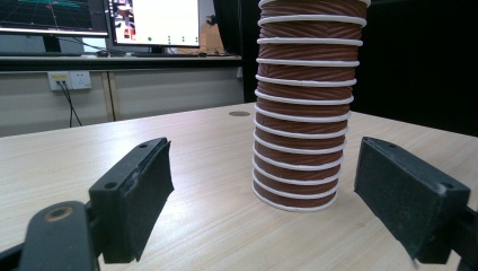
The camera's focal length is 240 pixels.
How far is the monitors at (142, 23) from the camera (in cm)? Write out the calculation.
Physical size ~ 57.2 cm
Endpoints: (111, 23), (198, 23)
Size in the image = 198 - 111 = 87 px
Distance = focal length * physical size / size in the image = 240 * 57.2 / 87 = 157.8 cm
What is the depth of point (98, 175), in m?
0.278
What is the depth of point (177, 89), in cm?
149.3
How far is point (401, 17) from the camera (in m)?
0.680
